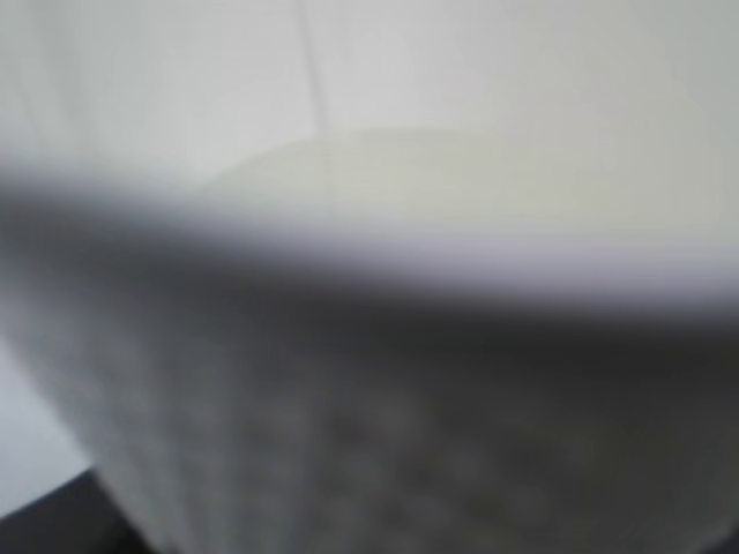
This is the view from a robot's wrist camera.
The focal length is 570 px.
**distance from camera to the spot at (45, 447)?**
222 mm

